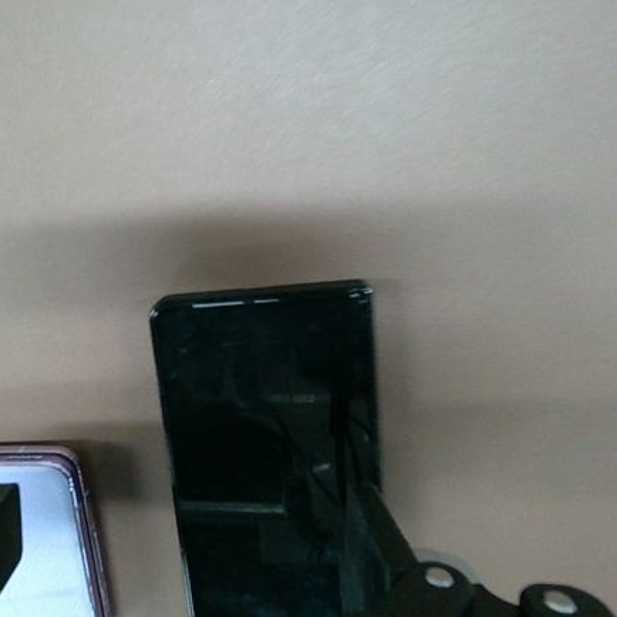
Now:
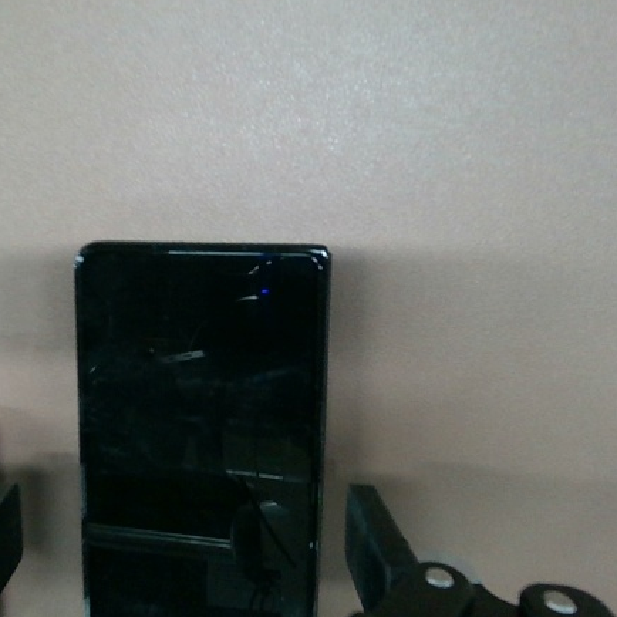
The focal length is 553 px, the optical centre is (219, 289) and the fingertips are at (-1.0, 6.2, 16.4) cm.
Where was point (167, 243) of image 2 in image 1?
[228, 292]
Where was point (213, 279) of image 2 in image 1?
[271, 322]
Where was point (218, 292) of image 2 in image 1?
[276, 332]
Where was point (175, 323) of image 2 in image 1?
[241, 363]
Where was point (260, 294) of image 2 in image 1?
[313, 333]
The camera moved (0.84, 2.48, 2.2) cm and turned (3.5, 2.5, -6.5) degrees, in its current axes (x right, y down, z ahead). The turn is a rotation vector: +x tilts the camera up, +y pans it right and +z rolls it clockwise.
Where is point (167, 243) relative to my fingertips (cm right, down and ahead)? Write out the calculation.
Match in image 1: (228, 292)
Lens distortion: small
Corrected for the turn = (228, 292) rotated by (-3.5, -2.5, 6.5) degrees = (202, 325)
Parallax in y = 325 - 243 = 82 px
Pixels from centre = 325 - 289 = 36 px
Depth = (focal length * move down - pixels from centre * move ahead) / parallax = (553 * 2.48 - 36 * 2.2) / 82 = (1371.44 - 79.2) / 82 = 1292.24 / 82 = 15.8 cm
Right of the camera = (x - centre x) * depth / focal length = (167 - 219) * 15.8 / 553 = -1.5 cm
Down from the camera = (y - centre y) * depth / focal length = (243 - 289) * 15.8 / 553 = -1.3 cm
From the fingertips = (right, down, depth) - fingertips = (-1.5, -1.3, 15.8) - (-1.0, 6.2, 16.4) = (-0.5, -7.5, -0.6) cm
Would closing now pinch that exact spot? no
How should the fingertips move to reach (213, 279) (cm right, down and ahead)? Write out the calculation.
Match in image 1: (271, 322)
Lens distortion: small
Corrected for the turn = (271, 322) rotated by (-3.5, -2.5, 6.5) degrees = (241, 360)
Parallax in y = 360 - 279 = 81 px
Pixels from centre = 360 - 289 = 71 px
Depth = (focal length * move down - pixels from centre * move ahead) / parallax = (553 * 2.48 - 71 * 2.2) / 81 = (1371.44 - 156.2) / 81 = 1215.24 / 81 = 15.0 cm
Right of the camera = (x - centre x) * depth / focal length = (213 - 219) * 15.0 / 553 = -0.2 cm
Down from the camera = (y - centre y) * depth / focal length = (279 - 289) * 15.0 / 553 = -0.3 cm
From the fingertips = (right, down, depth) - fingertips = (-0.2, -0.3, 15.0) - (-1.0, 6.2, 16.4) = (0.8, -6.5, -1.4) cm
Would closing now pinch that exact spot? no
